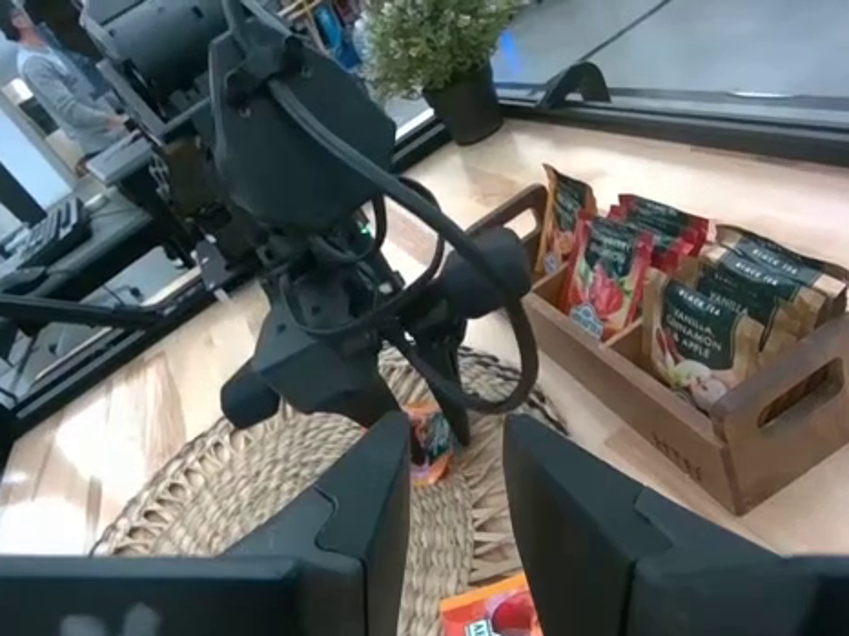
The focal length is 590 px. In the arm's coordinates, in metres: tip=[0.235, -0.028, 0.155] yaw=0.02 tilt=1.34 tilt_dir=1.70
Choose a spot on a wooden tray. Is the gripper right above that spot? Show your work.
Wooden tray: at (764, 429)
Where the gripper would land: below the picture
Offset right in the picture ≈ 0.083 m
Offset up in the picture ≈ 0.087 m
Picture right, in the arm's axes = (cos(yaw), sin(yaw)) = (cos(0.02), sin(0.02)) = (1.000, 0.020)
Picture up, in the arm's axes = (-sin(yaw), cos(yaw)) = (-0.020, 1.000)
Move = offset right · picture right + offset up · picture up = 0.083 · (1.000, 0.020) + 0.087 · (-0.020, 1.000) = (0.081, 0.089) m
Target = tip + move = (0.235, -0.028) + (0.081, 0.089) = (0.316, 0.061) m
Length of the move = √(0.081² + 0.089²) = 0.120 m
Lined up (within 0.02 m)? 0.120 ≥ 0.02, so no
